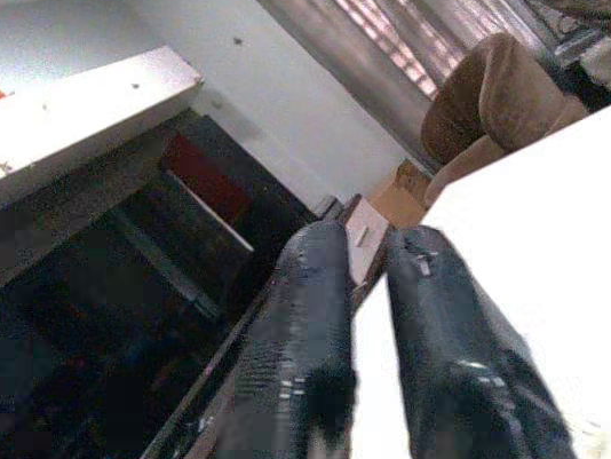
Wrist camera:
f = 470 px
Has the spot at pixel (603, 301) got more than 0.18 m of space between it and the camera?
Yep
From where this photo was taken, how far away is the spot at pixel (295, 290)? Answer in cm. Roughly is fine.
7
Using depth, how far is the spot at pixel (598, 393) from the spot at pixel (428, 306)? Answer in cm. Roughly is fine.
27
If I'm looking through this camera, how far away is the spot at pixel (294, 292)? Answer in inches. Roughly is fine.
3
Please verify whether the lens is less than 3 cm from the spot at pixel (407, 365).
Nope
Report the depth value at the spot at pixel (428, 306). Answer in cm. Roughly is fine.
7
